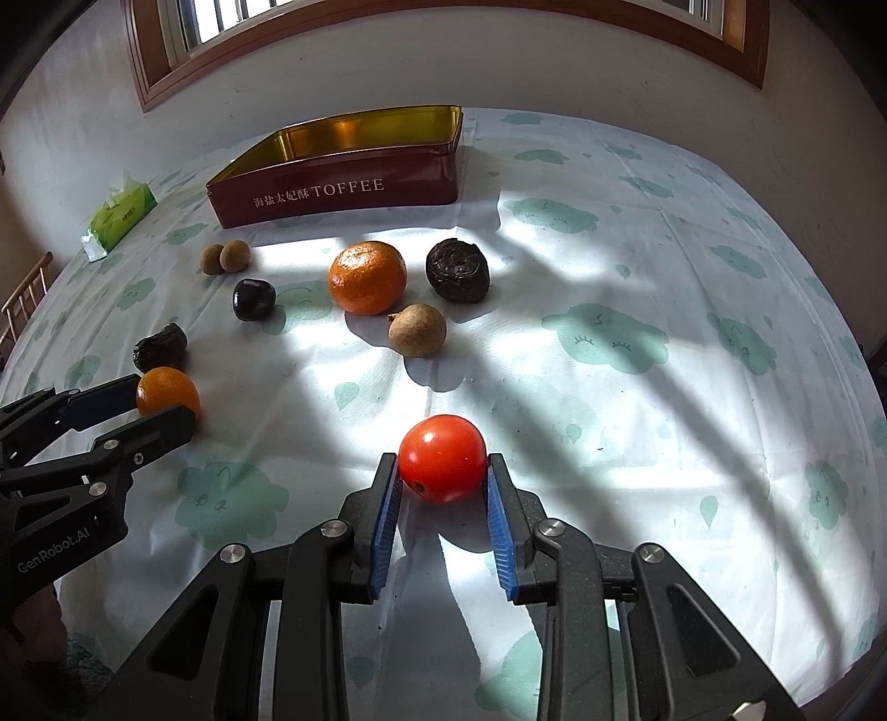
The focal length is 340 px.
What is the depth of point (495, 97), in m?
0.50
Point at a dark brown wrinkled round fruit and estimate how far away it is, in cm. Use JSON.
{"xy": [457, 269], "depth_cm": 16.8}
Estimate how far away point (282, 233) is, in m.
0.24
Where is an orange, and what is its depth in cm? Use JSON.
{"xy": [367, 276], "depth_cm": 15.6}
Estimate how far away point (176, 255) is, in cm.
24.9
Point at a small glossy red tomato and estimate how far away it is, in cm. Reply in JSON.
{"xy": [442, 456], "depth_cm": 10.5}
